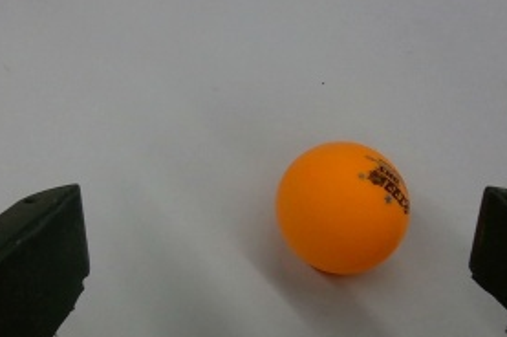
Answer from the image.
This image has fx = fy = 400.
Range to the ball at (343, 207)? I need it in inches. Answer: About 4in
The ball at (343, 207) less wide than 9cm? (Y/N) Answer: Y
